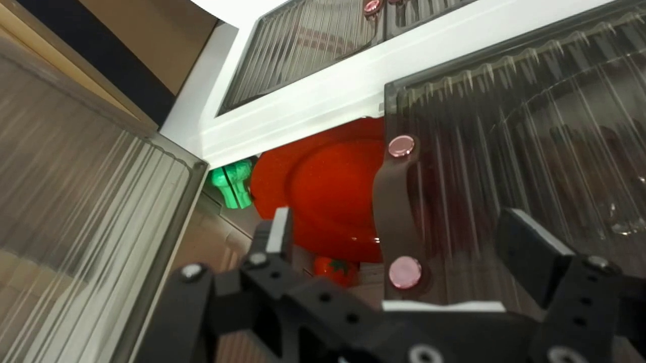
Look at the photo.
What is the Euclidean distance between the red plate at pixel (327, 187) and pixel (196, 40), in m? approx. 1.408 m
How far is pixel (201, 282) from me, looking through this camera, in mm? approx. 102 mm
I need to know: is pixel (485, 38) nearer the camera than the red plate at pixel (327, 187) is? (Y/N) Y
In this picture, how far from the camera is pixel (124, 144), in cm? approx. 31.6 cm
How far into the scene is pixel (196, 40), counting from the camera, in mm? approx. 1558 mm
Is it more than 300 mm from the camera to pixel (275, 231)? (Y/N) N
